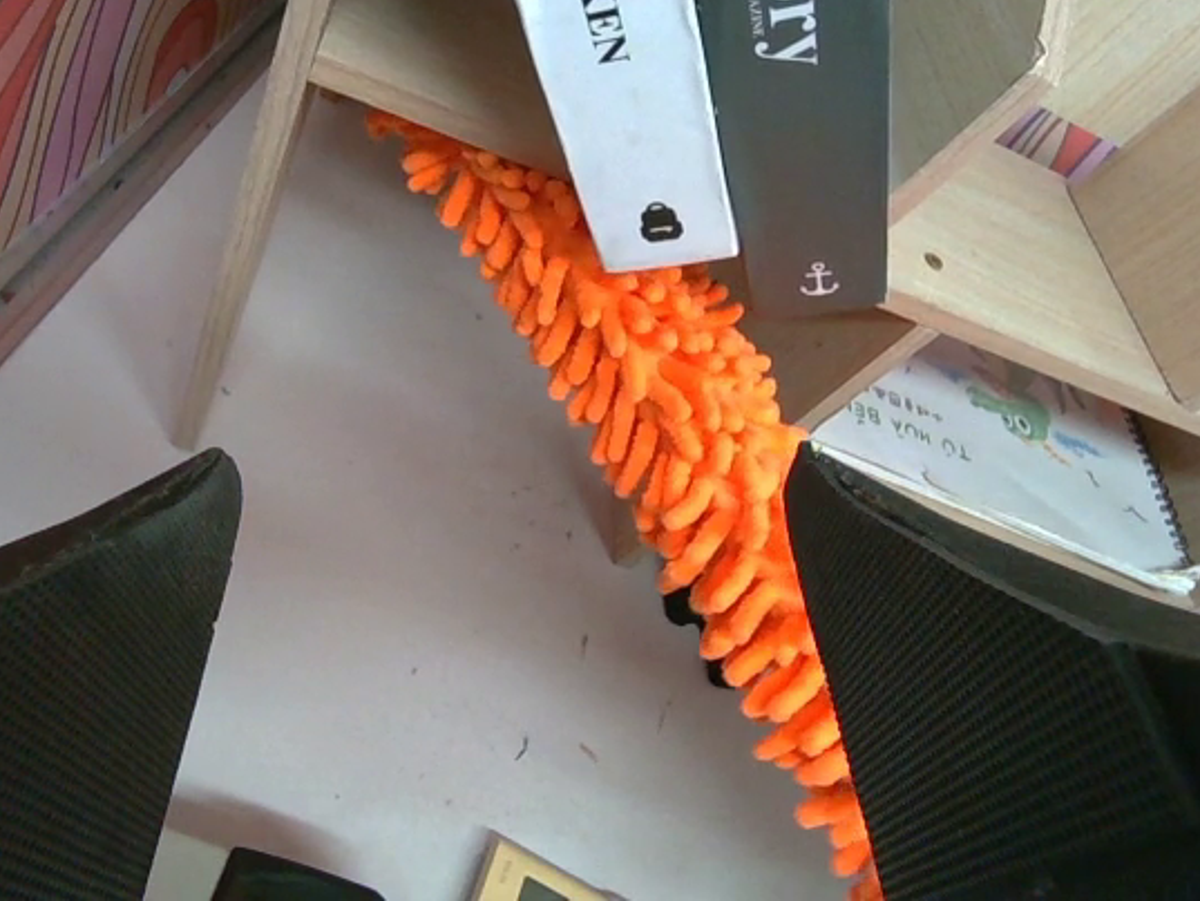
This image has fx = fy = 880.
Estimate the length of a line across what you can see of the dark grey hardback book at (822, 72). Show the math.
True size ≈ 4.1 cm
Opposite edges: (709, 72), (890, 72)
Size in the image = 890 − 709 = 181 px
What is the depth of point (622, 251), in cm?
24.9
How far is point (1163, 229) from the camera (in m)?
0.393
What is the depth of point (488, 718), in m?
0.424
